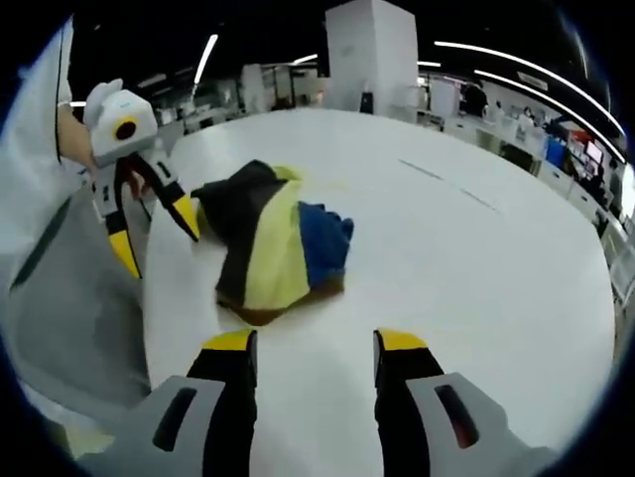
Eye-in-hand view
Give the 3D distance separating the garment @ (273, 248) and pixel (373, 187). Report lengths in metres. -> Around 0.24 m, point to point.
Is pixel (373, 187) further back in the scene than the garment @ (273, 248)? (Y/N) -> Y.
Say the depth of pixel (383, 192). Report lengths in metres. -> 0.35 m or so.
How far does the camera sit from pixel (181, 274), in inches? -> About 9 in from the camera.
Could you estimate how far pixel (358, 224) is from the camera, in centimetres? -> Its depth is about 28 cm.
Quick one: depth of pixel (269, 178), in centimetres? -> 29 cm, roughly.
